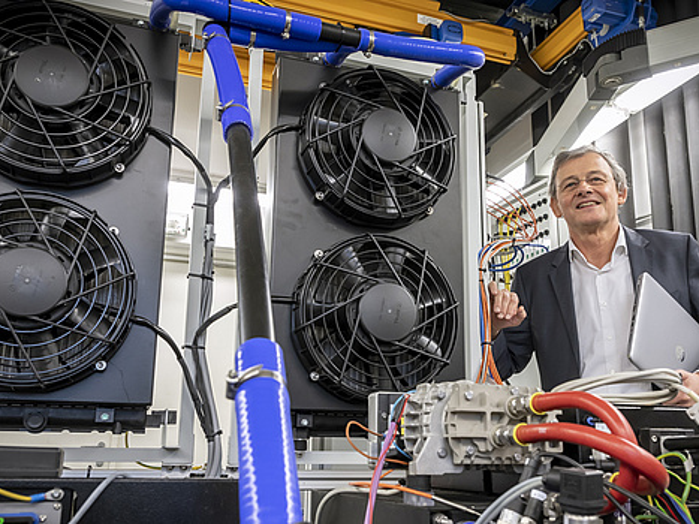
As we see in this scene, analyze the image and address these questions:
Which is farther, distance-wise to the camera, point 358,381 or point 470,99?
point 470,99

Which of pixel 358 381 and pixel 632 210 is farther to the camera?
pixel 632 210

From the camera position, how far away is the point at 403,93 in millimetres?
1580

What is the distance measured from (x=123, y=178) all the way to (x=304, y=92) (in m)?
0.44

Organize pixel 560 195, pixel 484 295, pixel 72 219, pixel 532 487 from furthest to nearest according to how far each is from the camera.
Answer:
pixel 560 195, pixel 484 295, pixel 72 219, pixel 532 487

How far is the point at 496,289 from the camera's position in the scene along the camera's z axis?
157 centimetres

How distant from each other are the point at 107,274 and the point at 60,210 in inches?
5.7

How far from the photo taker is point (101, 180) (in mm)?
1316

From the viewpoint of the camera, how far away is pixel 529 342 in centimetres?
196

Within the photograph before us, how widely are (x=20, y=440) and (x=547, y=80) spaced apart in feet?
10.7

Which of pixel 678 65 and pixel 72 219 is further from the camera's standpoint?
pixel 678 65

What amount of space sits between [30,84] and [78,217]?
25 cm

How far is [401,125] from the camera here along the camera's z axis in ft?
4.88

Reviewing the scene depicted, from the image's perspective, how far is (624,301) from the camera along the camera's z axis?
71.9 inches

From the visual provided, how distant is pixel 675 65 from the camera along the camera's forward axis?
181 centimetres

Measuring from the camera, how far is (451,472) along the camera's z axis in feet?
2.85

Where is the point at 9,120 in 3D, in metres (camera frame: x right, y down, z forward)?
(-0.62, -0.26, 1.28)

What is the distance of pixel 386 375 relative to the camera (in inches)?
54.8

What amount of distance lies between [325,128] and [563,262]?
0.86m

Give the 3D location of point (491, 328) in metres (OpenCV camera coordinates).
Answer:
(0.33, 0.15, 1.56)

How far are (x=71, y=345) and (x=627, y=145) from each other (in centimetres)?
307

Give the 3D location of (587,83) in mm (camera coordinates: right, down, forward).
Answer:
(692, -520, 1960)

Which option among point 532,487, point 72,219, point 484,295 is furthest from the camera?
point 484,295
